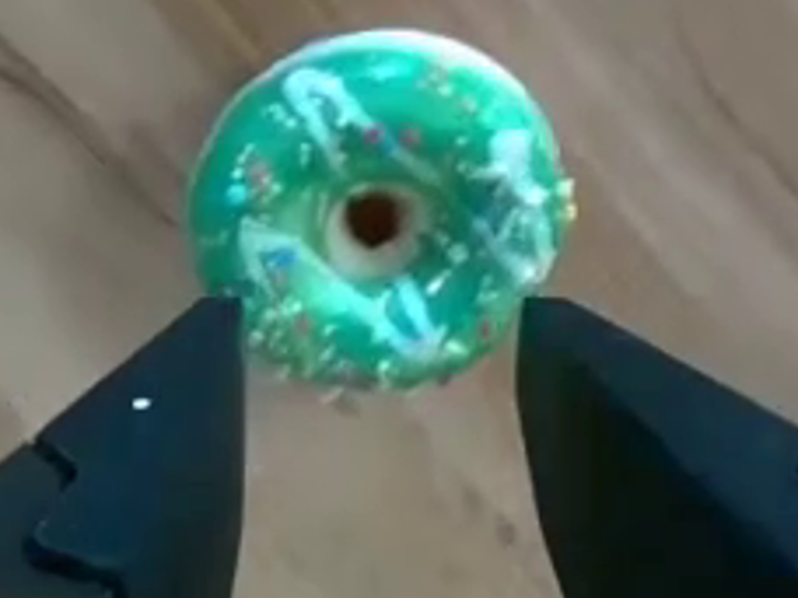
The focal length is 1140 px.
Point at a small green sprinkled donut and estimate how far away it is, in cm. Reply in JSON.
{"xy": [379, 194], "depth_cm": 14.2}
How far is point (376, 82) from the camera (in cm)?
13.8
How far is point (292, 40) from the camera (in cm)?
15.6
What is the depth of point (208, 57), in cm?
15.6
